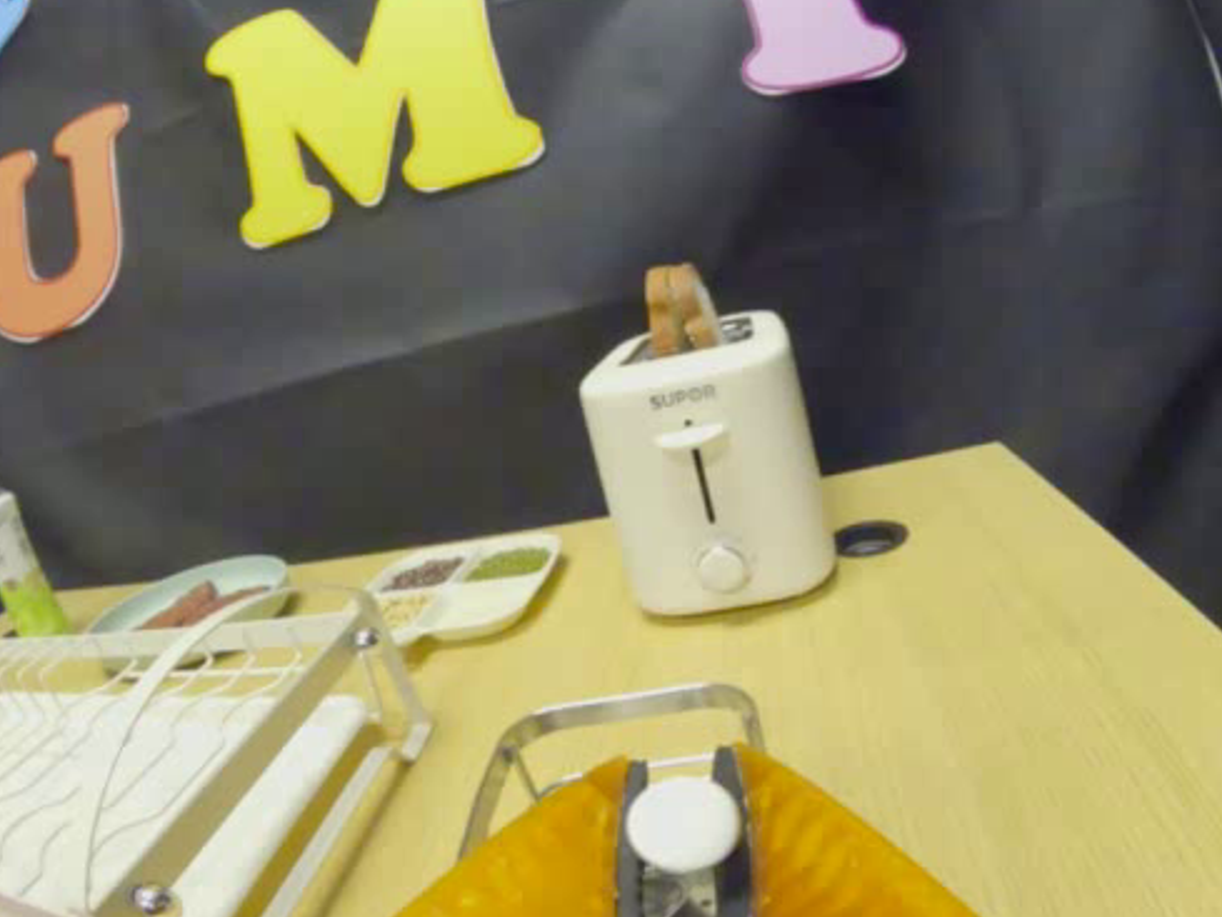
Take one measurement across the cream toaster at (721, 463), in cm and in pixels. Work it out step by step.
Real span ≈ 11.5 cm
Edges: (605, 492), (809, 443)
Span in the image = √((809 − 605)² + (492 − 443)²) = 210 px
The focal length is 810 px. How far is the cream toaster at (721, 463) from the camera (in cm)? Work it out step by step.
Depth = focal length × real span ÷ span in the image = 810 × 11.5 ÷ 210 = 44.4 cm
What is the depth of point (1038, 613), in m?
0.381
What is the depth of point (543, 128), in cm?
70.5
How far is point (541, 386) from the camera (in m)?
0.770
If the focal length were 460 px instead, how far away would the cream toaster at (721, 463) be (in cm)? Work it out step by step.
Depth = focal length × real span ÷ span in the image = 460 × 11.5 ÷ 210 = 25.2 cm
